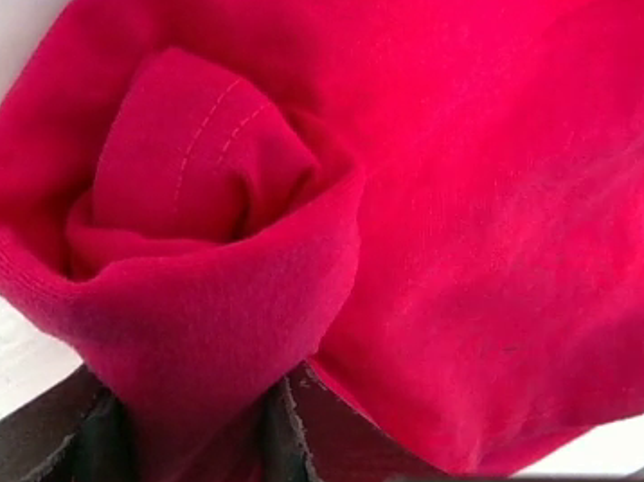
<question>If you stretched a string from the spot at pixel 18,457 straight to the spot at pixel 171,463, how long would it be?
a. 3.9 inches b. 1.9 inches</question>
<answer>b</answer>
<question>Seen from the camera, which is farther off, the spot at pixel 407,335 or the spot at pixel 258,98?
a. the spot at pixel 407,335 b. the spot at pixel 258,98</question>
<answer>a</answer>
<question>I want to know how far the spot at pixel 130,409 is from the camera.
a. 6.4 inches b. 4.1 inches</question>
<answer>b</answer>
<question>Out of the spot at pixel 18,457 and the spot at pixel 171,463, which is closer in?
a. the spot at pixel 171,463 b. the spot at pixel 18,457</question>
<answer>b</answer>
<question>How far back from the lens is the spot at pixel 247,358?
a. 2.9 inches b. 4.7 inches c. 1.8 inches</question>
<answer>b</answer>
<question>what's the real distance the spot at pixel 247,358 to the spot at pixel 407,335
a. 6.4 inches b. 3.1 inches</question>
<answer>b</answer>
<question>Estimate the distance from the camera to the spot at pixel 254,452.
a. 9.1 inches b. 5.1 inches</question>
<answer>b</answer>
